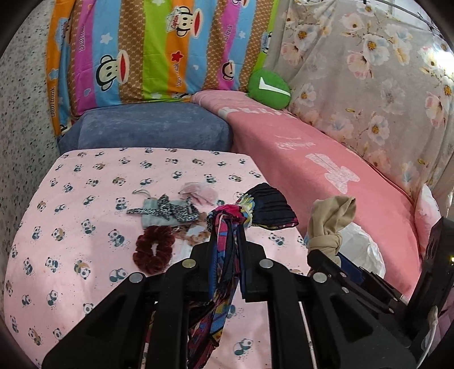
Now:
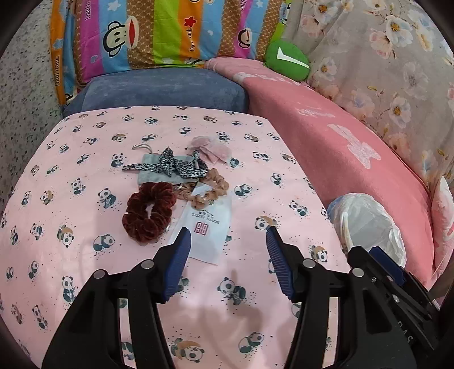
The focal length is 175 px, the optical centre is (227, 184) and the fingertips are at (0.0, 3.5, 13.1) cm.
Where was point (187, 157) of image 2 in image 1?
[181, 201]
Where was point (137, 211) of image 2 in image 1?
[145, 250]
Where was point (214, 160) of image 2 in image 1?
[203, 203]
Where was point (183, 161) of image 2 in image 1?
[178, 206]
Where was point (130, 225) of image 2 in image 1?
[141, 261]
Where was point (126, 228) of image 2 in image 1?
[137, 264]
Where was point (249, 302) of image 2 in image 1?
[239, 315]
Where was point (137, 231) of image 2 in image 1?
[147, 266]
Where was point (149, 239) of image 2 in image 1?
[157, 272]
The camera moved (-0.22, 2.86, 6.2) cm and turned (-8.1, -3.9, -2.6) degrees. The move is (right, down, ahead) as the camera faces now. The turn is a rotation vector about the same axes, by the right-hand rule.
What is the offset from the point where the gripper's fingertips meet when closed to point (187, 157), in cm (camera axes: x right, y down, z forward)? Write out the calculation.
Same point in image 1: (181, 201)
Lens distortion: too large to triangulate
Depth by eye ≈ 29.9 cm
Right of the camera ≈ -7.0 cm
Down from the camera ≈ -4.7 cm
Offset = (right, down, depth) - fingertips = (-7.0, -4.7, 29.9) - (0.0, 3.5, 13.1) = (-7.0, -8.2, 16.8) cm
Would closing now pinch that exact spot? no
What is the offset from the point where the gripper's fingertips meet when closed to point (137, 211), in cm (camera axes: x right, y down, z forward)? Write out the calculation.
Same point in image 1: (145, 250)
Lens distortion: too large to triangulate
Depth by eye ≈ 19.6 cm
Right of the camera ≈ -11.3 cm
Down from the camera ≈ 3.4 cm
Offset = (right, down, depth) - fingertips = (-11.3, 3.4, 19.6) - (0.0, 3.5, 13.1) = (-11.3, -0.1, 6.5) cm
Would closing now pinch that exact spot? no
